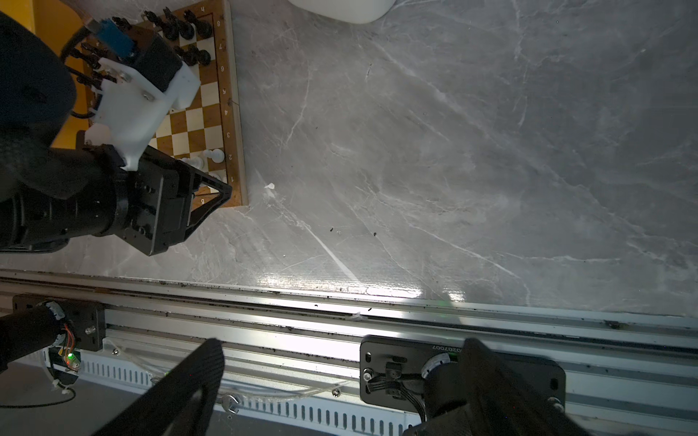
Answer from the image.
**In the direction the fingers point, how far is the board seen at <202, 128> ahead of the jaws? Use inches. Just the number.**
10.2

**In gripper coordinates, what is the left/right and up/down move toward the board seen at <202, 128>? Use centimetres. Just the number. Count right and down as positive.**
[-17.1, -3.7]

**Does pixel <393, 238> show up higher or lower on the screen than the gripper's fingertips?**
higher

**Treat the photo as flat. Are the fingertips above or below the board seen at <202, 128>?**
below

